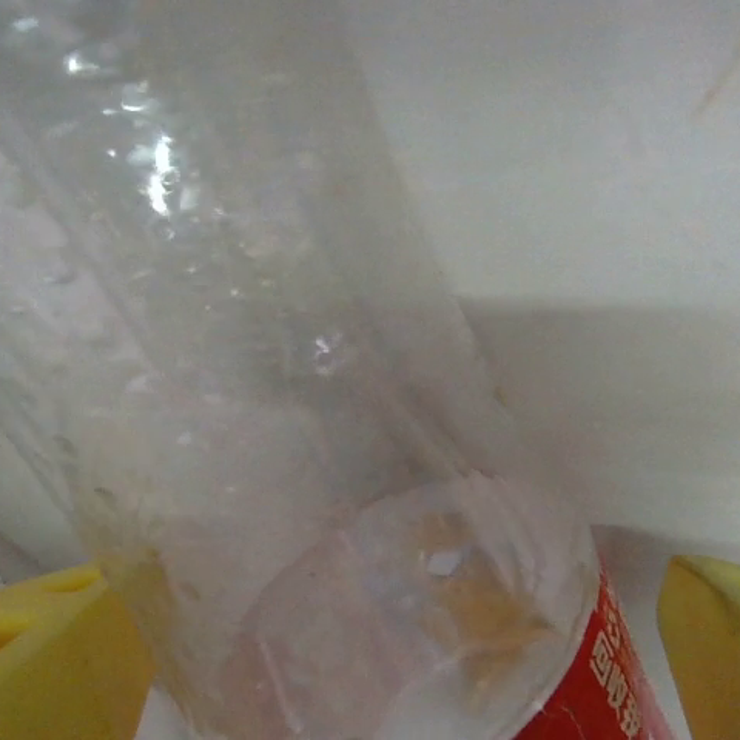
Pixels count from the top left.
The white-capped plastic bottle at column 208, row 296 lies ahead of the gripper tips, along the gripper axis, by 3.2 cm.
